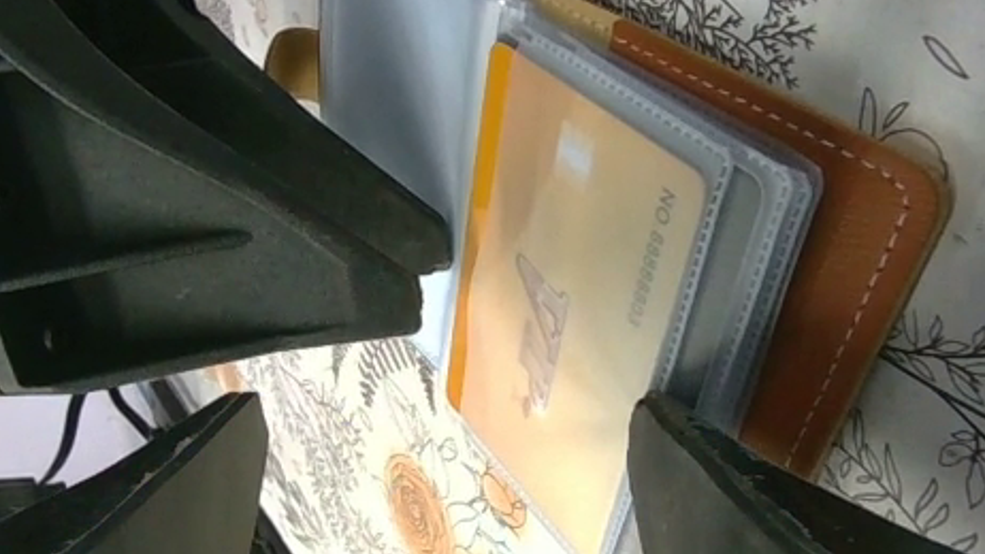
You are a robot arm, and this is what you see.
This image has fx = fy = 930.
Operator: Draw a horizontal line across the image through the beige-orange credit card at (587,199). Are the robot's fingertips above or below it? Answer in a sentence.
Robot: In the image, the robot's fingertips are below the beige-orange credit card at (587,199).
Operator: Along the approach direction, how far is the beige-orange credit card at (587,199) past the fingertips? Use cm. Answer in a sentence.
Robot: Only counting the approach direction, the beige-orange credit card at (587,199) is forward of the fingertip plane by 3.1 cm.
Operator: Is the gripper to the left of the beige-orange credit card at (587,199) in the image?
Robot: yes
